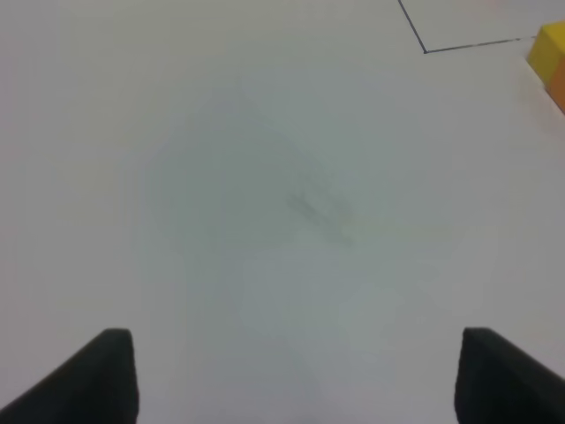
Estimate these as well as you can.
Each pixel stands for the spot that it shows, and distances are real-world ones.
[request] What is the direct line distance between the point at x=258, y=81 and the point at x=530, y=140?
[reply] approx. 23.2 cm
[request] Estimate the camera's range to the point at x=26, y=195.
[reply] approx. 42.3 cm
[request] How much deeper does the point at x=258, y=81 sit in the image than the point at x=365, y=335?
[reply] approx. 13.7 cm
